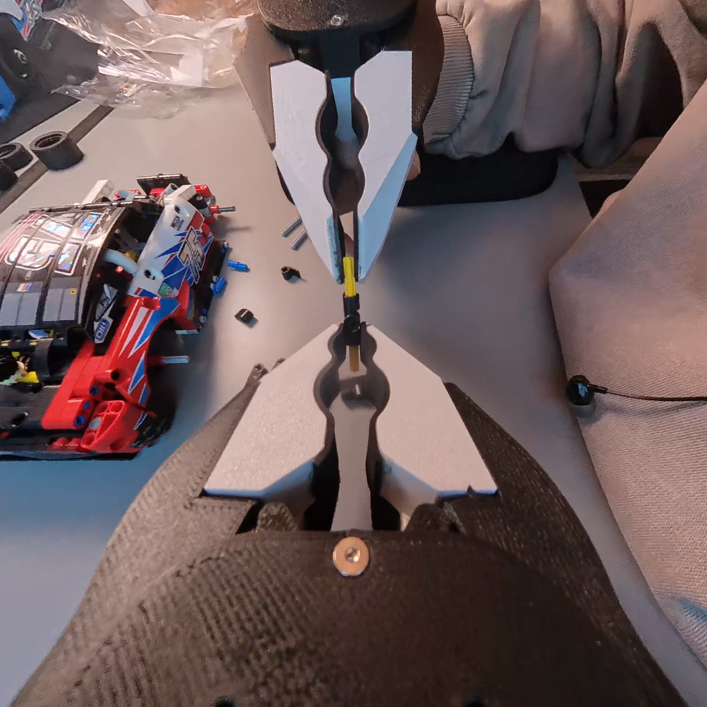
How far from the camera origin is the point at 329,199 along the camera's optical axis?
0.401ft

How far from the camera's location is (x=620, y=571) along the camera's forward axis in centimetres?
13.4

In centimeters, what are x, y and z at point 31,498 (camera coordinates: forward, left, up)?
(17.0, 18.4, -8.3)

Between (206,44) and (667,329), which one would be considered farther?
(206,44)

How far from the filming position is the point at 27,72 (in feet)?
1.292

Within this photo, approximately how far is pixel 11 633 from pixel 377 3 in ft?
1.090

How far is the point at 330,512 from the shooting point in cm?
15.5

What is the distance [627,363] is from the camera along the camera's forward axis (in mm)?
147

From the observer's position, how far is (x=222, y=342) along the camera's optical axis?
214 millimetres

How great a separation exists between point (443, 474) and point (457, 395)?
29 mm

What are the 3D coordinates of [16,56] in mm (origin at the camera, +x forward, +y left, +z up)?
(381, 433, 381)

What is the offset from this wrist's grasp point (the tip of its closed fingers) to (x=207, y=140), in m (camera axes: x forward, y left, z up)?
(0.208, 0.177, 0.245)

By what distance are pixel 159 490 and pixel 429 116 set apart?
28.1 centimetres

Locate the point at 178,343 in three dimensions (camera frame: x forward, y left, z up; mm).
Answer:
(217, 128, 8)

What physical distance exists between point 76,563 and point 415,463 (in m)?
0.195

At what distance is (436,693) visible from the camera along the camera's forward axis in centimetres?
3.7

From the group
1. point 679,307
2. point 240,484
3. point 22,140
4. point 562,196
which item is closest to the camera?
point 240,484

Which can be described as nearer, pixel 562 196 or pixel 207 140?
pixel 562 196

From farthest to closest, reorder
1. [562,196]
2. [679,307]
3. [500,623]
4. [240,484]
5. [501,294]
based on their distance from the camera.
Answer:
[562,196] > [501,294] > [679,307] > [240,484] > [500,623]

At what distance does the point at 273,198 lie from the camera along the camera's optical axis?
29.3 centimetres

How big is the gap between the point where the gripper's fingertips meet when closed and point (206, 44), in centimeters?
52.2

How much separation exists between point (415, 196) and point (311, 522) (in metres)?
0.265

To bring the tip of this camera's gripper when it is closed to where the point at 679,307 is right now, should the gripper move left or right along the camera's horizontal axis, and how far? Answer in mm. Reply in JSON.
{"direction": "right", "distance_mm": 149}

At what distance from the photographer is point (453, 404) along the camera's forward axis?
87 millimetres

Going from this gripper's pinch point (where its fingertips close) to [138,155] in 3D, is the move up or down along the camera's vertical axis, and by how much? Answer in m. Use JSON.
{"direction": "up", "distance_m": 0.222}

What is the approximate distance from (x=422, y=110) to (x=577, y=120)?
20.1 cm

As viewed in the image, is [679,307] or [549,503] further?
[679,307]
